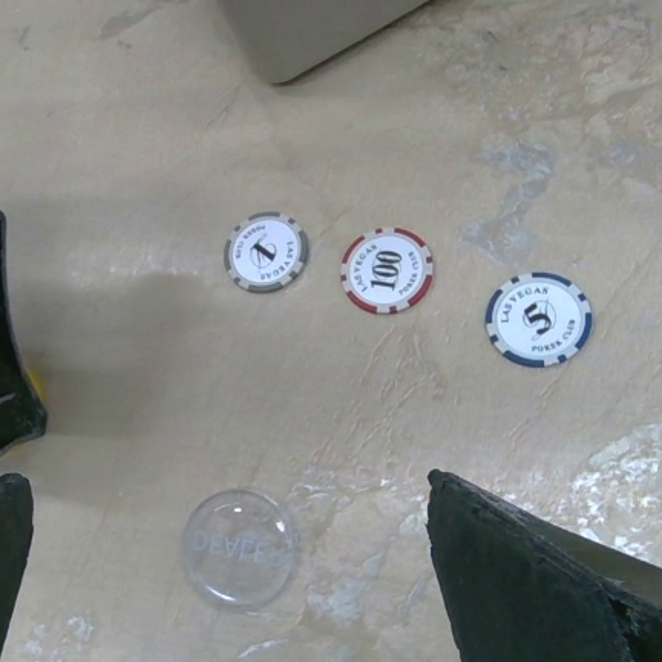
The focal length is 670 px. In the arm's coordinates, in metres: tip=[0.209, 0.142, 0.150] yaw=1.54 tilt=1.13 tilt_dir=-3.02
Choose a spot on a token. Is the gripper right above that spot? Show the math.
Token: pixel (540, 307)
Where the gripper would land: (336, 531)
Offset right in the image ≈ 0.088 m
Offset up in the image ≈ 0.087 m
Image right, in the arm's axes = (cos(yaw), sin(yaw)) = (cos(1.54), sin(1.54)) = (0.031, 1.000)
Image up, in the arm's axes = (-sin(yaw), cos(yaw)) = (-1.000, 0.031)
Move = offset right × image right + offset up × image up = 0.088 × (0.031, 1.000) + 0.087 × (-1.000, 0.031) = (-0.084, 0.091) m
Goal = tip + move = (0.209, 0.142) + (-0.084, 0.091) = (0.125, 0.233) m
Length of the move = √((-0.084)² + 0.091²) = 0.124 m
Lined up (within 0.02 m)? 0.124 ≥ 0.02, so no
